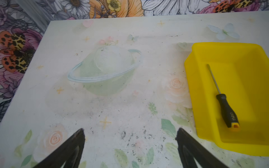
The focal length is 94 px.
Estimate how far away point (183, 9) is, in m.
0.434
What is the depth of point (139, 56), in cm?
36.2
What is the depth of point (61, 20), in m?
0.481
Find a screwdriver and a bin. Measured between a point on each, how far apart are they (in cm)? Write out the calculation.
Screwdriver: at (226, 111), depth ≈ 25.2 cm
Bin: at (192, 94), depth ≈ 27.6 cm
Gap in the image plane ≈ 8.6 cm
Depth gap = 27.6 − 25.2 = 2.4 cm
Distance = √(gap in the image plane² + depth gap²) = √(8.6² + 2.4²) = 8.9 cm
